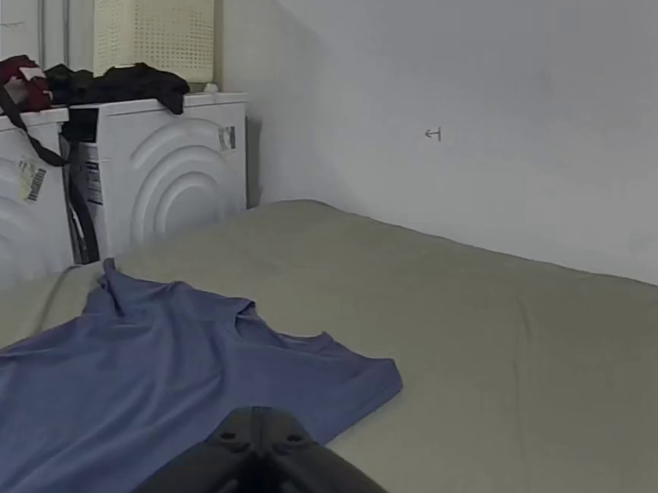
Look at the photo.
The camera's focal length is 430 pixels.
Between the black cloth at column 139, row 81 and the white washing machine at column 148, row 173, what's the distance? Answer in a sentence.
Between the black cloth at column 139, row 81 and the white washing machine at column 148, row 173, the distance is 257 mm.

